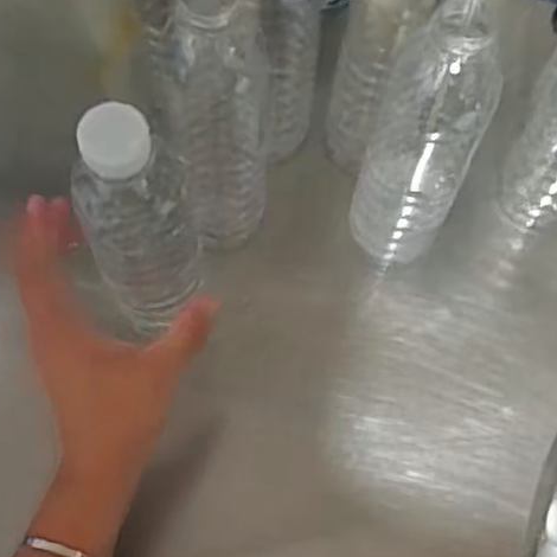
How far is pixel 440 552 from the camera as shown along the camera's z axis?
18.71 inches

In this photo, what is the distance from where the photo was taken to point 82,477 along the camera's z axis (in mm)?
403

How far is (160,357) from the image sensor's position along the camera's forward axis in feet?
1.364

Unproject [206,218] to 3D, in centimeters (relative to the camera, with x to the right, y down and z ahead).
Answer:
(-5.0, -4.0, 56.0)

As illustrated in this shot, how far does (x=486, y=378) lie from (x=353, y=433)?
0.335 feet

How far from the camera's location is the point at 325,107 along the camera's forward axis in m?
0.572

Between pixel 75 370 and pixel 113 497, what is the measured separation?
72mm

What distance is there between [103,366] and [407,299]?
237mm

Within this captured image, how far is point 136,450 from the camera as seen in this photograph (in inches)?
16.31

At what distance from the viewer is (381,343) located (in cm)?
55.2

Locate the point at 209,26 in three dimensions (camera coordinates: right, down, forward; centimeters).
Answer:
(-3.4, -11.9, 40.0)

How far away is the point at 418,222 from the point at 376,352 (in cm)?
9.6

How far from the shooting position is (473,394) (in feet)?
1.747

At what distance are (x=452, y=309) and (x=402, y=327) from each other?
0.036 meters

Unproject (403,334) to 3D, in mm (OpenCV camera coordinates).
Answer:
(86, 40, 546)

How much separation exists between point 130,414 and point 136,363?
0.091ft

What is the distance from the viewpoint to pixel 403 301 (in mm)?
551

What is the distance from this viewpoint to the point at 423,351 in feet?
1.780
